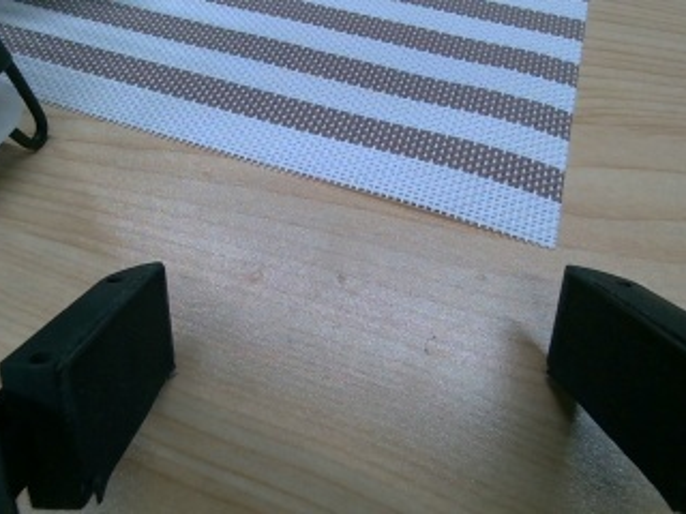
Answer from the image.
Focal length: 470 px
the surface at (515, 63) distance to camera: 14.9 centimetres
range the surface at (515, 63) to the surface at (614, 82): 3.0 centimetres
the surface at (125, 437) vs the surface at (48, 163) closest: The surface at (125, 437)
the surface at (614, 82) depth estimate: 14.7 centimetres
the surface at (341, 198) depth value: 12.2 centimetres
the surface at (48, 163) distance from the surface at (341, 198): 8.1 centimetres
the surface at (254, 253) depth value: 11.3 centimetres
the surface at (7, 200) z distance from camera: 11.7 centimetres
